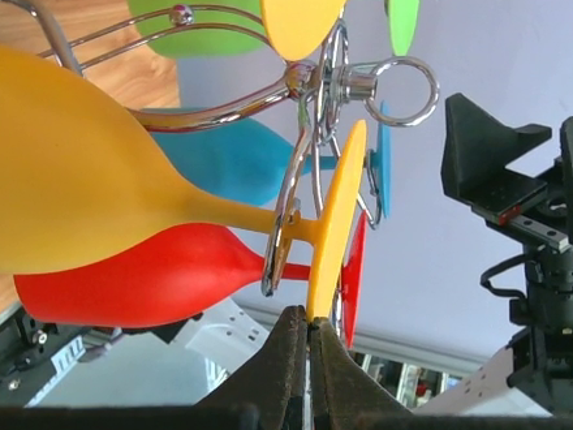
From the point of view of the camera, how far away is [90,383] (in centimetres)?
64.3

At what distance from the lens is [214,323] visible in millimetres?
539

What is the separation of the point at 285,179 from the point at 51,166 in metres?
0.07

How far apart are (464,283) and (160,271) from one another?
2.038 ft

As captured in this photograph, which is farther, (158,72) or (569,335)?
(158,72)

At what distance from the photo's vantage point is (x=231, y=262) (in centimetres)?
26.7

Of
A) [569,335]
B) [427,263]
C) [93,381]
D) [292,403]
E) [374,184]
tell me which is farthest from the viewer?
[427,263]

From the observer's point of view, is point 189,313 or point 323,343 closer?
point 323,343

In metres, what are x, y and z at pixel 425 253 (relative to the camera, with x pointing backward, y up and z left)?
(-0.770, -0.059, -0.213)

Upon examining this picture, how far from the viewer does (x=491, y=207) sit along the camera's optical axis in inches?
14.37

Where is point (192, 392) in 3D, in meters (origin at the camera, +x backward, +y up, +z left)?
(-0.966, -0.344, 0.183)

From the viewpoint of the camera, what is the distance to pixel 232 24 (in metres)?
0.28

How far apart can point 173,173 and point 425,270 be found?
667 millimetres

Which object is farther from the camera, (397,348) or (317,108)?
(397,348)

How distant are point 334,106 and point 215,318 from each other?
35.3cm

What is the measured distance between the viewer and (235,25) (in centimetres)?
27.6

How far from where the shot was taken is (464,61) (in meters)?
0.64

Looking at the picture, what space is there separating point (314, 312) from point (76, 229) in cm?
7.9

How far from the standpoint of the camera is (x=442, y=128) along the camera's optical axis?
68.4 centimetres

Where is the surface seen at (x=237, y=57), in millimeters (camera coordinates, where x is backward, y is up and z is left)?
(-746, 222, 69)

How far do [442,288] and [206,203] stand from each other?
0.68 meters

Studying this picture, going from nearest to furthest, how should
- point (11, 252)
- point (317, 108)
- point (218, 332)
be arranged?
point (11, 252)
point (317, 108)
point (218, 332)

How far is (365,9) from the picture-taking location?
0.66 meters
